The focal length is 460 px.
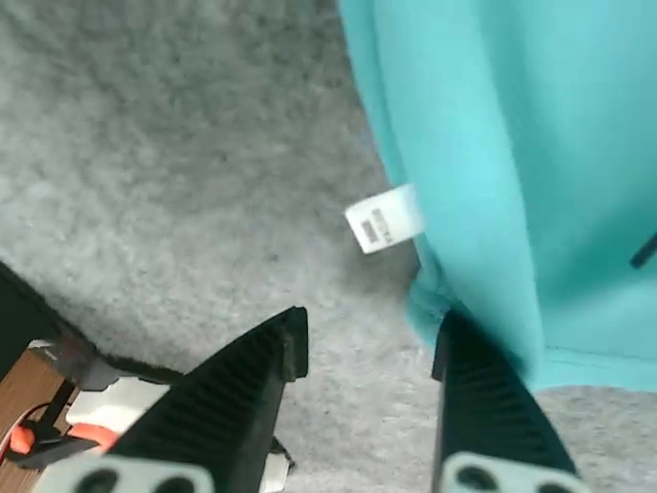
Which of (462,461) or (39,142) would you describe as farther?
(39,142)

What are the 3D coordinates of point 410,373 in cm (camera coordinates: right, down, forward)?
(2.6, 4.6, 16.8)

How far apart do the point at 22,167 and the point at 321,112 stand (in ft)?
0.28

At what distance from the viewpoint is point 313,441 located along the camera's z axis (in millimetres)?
223

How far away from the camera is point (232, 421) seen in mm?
88

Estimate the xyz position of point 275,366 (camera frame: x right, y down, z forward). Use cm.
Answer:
(-1.5, 2.8, 10.9)

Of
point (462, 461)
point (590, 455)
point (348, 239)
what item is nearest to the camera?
point (462, 461)

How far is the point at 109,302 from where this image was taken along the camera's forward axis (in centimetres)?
16.8

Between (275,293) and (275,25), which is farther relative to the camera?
(275,293)

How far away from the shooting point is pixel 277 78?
0.10 meters

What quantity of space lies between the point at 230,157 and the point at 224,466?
6.8cm

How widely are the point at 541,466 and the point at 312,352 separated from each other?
10.2cm

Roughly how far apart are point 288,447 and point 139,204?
0.513ft

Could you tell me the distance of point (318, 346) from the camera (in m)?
0.17

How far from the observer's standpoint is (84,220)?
0.450 feet

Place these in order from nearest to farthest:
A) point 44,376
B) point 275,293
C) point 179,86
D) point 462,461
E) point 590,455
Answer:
point 462,461 → point 179,86 → point 275,293 → point 590,455 → point 44,376

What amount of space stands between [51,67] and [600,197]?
124mm

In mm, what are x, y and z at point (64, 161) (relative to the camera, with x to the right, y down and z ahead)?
(-72, -22, 122)

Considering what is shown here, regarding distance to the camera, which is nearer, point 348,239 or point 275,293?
point 348,239

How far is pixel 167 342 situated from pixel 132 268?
0.04 meters

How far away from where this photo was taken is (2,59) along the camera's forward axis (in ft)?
0.34

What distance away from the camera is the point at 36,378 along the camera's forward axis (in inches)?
8.45

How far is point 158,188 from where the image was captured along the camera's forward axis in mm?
123
